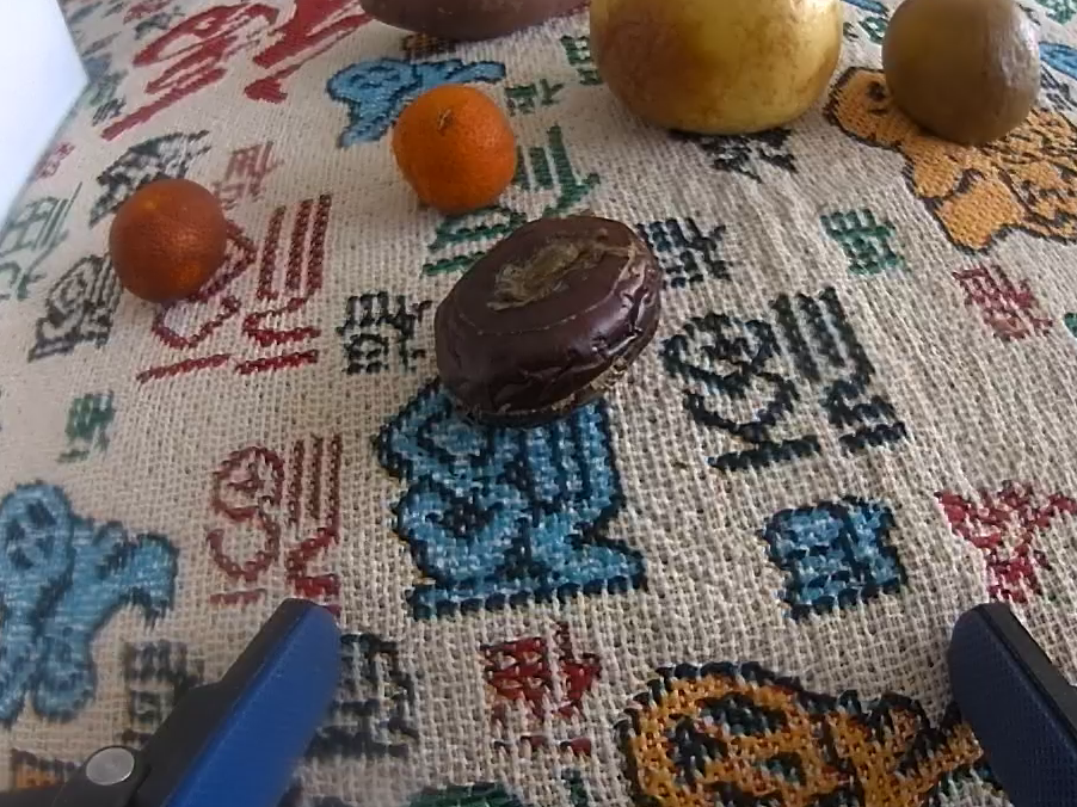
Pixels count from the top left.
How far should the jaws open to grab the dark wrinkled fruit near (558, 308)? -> The dark wrinkled fruit near (558, 308) has a width of 4.3 centimetres.
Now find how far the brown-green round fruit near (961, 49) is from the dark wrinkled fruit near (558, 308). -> From the dark wrinkled fruit near (558, 308) to the brown-green round fruit near (961, 49) it is 13.5 centimetres.
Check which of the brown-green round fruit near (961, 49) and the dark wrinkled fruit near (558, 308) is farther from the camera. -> Seen from the camera, of the brown-green round fruit near (961, 49) and the dark wrinkled fruit near (558, 308) the further one is the brown-green round fruit.
